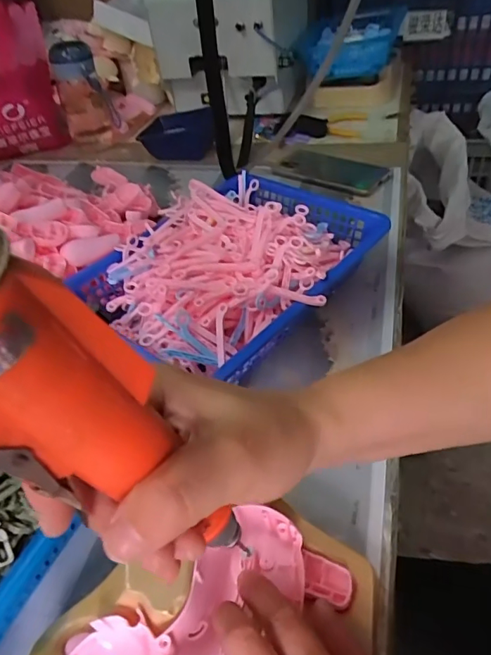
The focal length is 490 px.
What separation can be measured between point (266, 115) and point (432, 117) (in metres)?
0.503

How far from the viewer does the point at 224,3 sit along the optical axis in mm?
708

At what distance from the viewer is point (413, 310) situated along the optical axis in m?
1.318

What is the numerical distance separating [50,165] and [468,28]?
1.022m

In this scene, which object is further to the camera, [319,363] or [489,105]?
[489,105]

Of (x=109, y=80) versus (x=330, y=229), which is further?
(x=109, y=80)

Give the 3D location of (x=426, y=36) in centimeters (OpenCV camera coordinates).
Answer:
(43.1, -69.1, 115.7)

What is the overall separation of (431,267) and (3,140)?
949 mm

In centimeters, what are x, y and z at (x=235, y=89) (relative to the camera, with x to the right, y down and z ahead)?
(-1.8, -40.9, 83.5)

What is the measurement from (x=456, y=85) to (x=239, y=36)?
0.779 m

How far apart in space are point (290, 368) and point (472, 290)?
1.021m

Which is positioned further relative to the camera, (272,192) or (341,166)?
(341,166)

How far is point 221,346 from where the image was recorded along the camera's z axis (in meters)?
0.419

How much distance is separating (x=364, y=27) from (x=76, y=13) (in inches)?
26.14

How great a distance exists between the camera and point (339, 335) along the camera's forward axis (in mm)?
473

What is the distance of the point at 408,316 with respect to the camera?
132.4cm

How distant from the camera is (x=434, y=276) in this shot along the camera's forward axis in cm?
121.7

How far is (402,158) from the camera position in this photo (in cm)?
71.5

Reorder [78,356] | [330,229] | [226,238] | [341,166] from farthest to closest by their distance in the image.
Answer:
1. [341,166]
2. [330,229]
3. [226,238]
4. [78,356]

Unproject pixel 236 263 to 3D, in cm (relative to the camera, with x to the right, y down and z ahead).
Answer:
(-0.8, -5.8, 43.4)

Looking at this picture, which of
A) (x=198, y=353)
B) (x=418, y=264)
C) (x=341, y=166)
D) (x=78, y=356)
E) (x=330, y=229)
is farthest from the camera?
(x=418, y=264)

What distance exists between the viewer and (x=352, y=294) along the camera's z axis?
1.691 ft

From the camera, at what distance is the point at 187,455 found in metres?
0.169
